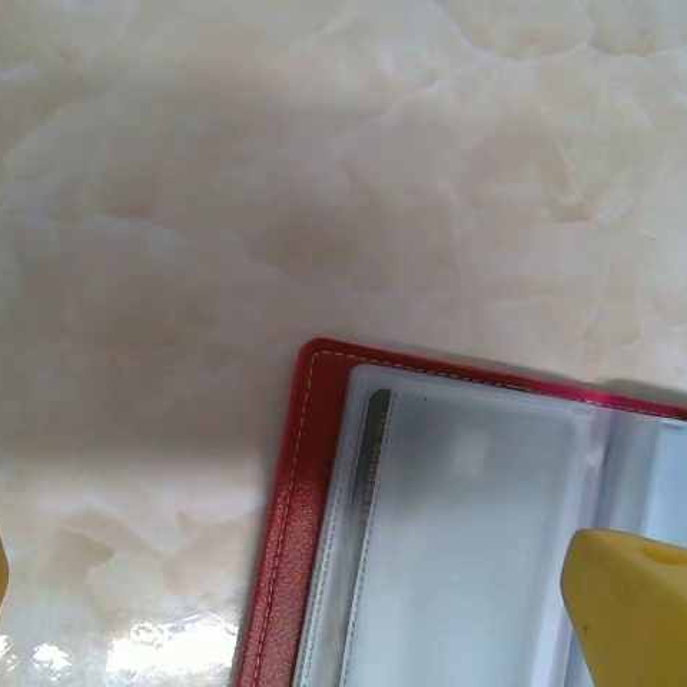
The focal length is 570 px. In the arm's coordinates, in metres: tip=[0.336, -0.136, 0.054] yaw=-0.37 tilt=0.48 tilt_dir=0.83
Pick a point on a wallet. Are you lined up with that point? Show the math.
Wallet: at (437, 487)
Going straight down, the gripper lands at: (251, 490)
Error right in the image ≈ 0.046 m
Error up in the image ≈ 0.000 m
Image right, in the arm's axes = (cos(yaw), sin(yaw)) = (cos(-0.37), sin(-0.37)) = (0.932, -0.362)
Image up, in the arm's axes = (-sin(yaw), cos(yaw)) = (0.362, 0.932)
Move = error right * image right + error up * image up = 0.046 * (0.932, -0.362) + 0.000 * (0.362, 0.932) = (0.043, -0.017) m
Goal = tip + move = (0.336, -0.136) + (0.043, -0.017) = (0.379, -0.153) m
Distance to move = sqrt(0.043^2 + (-0.017)^2) = 0.046 m
Lined up (within 0.02 m)? 0.046 >= 0.02, so no
